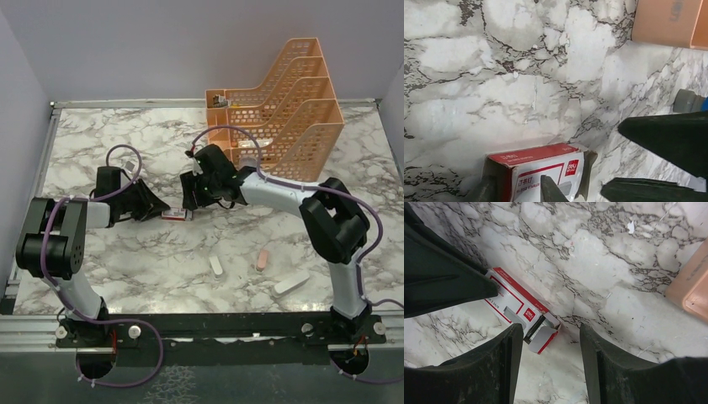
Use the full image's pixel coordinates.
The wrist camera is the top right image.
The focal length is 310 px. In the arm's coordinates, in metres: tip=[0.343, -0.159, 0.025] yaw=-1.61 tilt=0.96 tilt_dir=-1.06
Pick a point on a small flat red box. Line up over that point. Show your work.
Small flat red box: at (562, 172)
Where the gripper would land: (517, 182)
Gap right in the picture ≈ 0.032 m
Gap up in the picture ≈ -0.007 m, after correcting for the viewing angle (in raw pixels, the point is above the landing spot)
Picture right, in the arm's axes = (cos(yaw), sin(yaw)) = (cos(-1.61), sin(-1.61)) = (-0.039, -0.999)
Picture up, in the arm's axes = (-sin(yaw), cos(yaw)) = (0.999, -0.039)
Move = gap right × picture right + gap up × picture up = 0.032 × (-0.039, -0.999) + (-0.007) × (0.999, -0.039) = (-0.008, -0.032) m
Target = tip + move = (0.343, -0.159) + (-0.008, -0.032) = (0.335, -0.191) m
Distance to move = √((-0.008)² + (-0.032)²) = 0.033 m
Lined up before the move (within 0.02 m)? 0.033 ≥ 0.02, so no
